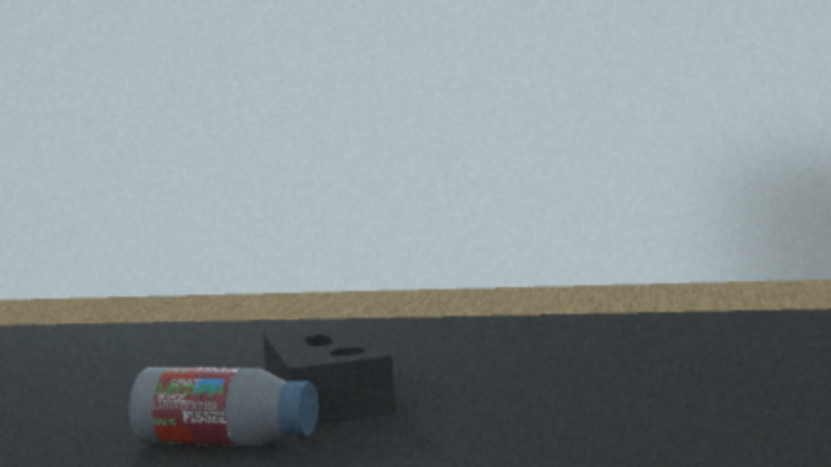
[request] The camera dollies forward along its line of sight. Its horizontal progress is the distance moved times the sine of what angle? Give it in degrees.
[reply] 83°
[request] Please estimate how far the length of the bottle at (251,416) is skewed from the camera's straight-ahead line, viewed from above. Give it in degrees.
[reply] 73°
